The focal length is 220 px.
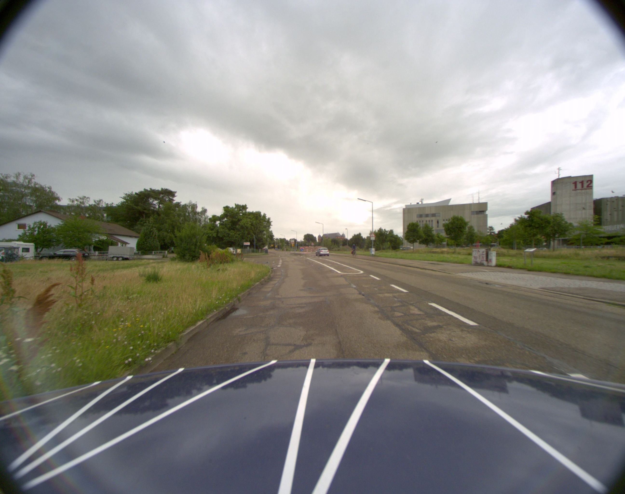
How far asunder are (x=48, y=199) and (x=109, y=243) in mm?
43523

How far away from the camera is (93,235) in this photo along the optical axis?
113 ft

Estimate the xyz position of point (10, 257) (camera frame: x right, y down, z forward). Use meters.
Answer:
(-29.97, 0.74, 21.70)

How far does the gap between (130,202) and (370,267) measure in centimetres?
8417

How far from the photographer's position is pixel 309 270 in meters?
15.9

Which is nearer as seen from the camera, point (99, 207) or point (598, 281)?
point (598, 281)

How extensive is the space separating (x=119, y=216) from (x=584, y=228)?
4641 inches

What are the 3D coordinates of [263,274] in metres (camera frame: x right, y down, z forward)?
(-2.60, 1.27, 11.29)

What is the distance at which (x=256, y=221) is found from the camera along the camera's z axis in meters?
49.5

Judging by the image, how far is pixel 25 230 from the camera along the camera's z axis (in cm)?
3438

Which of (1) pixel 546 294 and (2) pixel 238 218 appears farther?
(2) pixel 238 218

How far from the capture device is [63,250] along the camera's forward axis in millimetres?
35581

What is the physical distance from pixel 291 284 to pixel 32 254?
4146 cm

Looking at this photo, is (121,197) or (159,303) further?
(121,197)

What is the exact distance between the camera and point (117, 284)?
7.47 meters

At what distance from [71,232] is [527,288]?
5082 cm

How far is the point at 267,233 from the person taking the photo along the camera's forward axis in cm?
5977

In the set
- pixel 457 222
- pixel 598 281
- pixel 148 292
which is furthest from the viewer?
pixel 457 222

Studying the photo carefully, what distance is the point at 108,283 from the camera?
762 cm

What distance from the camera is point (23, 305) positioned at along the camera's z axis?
172 inches

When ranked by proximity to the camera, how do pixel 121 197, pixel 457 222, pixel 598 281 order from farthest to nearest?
pixel 121 197 → pixel 457 222 → pixel 598 281

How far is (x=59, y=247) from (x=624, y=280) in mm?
59599

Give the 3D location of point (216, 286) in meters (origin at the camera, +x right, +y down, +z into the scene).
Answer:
(-3.42, 1.30, 7.75)
